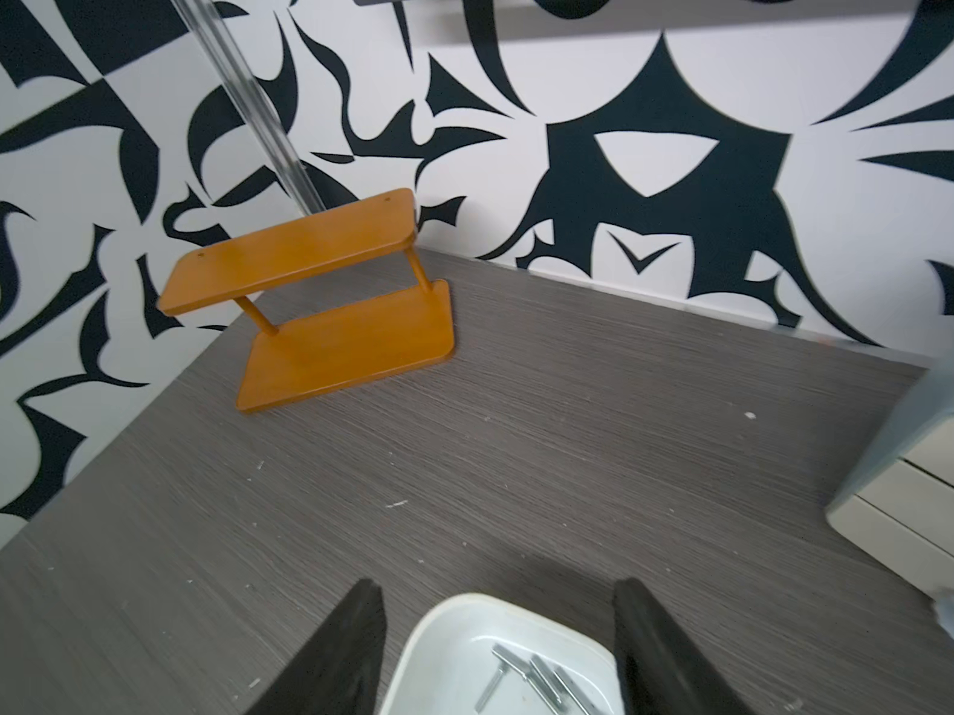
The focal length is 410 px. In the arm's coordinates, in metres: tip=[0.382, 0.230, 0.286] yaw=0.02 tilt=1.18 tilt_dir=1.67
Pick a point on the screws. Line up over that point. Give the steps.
Screws: pixel (537, 680)
Spot straight below the gripper: (572, 693)
Error right in the picture ≈ -0.026 m
Error up in the picture ≈ 0.008 m
Picture right, in the arm's axes = (cos(yaw), sin(yaw)) = (cos(0.02), sin(0.02)) = (1.000, 0.020)
Picture up, in the arm's axes = (-sin(yaw), cos(yaw)) = (-0.020, 1.000)
Move = error right × picture right + error up × picture up = -0.026 × (1.000, 0.020) + 0.008 × (-0.020, 1.000) = (-0.026, 0.007) m
Goal = tip + move = (0.382, 0.230) + (-0.026, 0.007) = (0.356, 0.237) m
Length of the move = √((-0.026)² + 0.007²) = 0.027 m
Lined up already (within 0.02 m)? 0.027 ≥ 0.02, so no
